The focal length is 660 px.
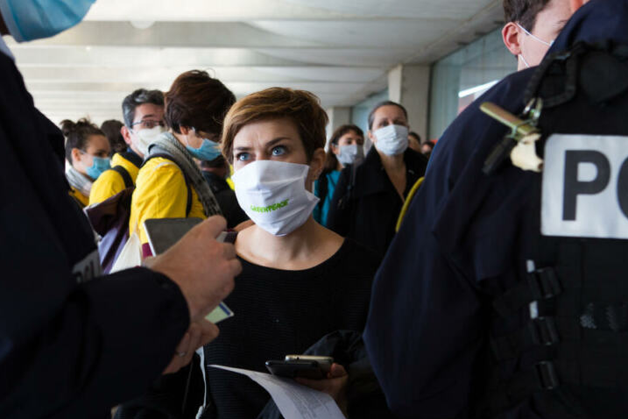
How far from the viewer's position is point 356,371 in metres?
1.88

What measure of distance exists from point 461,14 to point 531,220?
1133cm

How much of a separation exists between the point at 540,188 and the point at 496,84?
283mm

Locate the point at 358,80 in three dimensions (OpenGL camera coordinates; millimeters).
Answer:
(1387, 4046, -20837)

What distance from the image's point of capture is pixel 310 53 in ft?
54.3

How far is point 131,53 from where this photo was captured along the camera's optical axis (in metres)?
17.1

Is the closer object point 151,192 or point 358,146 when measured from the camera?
point 151,192

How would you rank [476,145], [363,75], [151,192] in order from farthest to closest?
[363,75], [151,192], [476,145]

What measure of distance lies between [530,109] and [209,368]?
4.32 ft

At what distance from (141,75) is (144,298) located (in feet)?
68.2

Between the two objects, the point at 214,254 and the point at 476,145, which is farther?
the point at 476,145

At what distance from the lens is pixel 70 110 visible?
33423 millimetres

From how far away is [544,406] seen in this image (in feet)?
4.60

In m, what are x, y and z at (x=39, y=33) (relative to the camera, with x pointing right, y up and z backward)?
(-0.60, 0.38, -1.40)

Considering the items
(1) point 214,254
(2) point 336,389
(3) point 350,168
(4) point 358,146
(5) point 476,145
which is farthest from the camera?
(4) point 358,146

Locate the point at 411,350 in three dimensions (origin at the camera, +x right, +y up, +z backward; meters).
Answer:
(0.22, -0.32, -1.51)

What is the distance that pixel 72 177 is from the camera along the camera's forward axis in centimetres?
701

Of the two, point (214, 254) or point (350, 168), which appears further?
point (350, 168)

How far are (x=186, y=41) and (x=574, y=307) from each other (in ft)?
47.2

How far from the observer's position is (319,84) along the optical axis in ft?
73.0

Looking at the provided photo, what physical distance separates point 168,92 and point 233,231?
5.31 ft

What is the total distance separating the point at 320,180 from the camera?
23.4ft

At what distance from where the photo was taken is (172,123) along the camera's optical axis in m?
3.80
